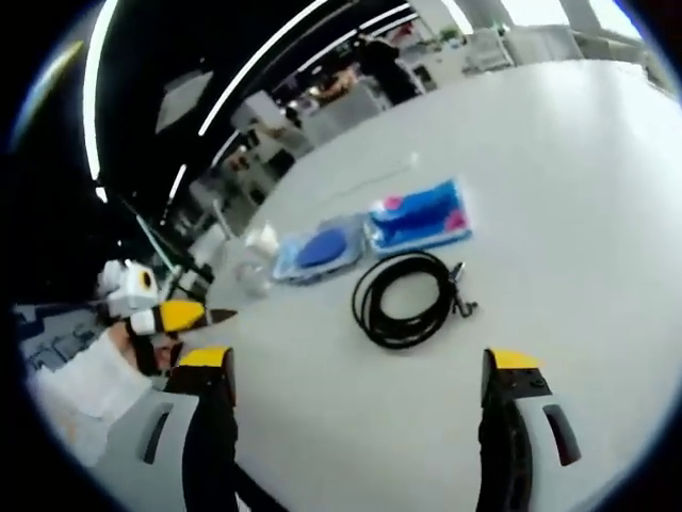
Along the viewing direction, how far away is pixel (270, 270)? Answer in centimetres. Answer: 42
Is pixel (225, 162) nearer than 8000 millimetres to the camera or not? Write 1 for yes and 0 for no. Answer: 1
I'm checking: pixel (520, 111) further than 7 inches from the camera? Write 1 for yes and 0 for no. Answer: 1
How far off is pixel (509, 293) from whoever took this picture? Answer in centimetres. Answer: 17
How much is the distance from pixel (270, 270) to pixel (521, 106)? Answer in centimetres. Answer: 66
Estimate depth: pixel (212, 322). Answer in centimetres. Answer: 26
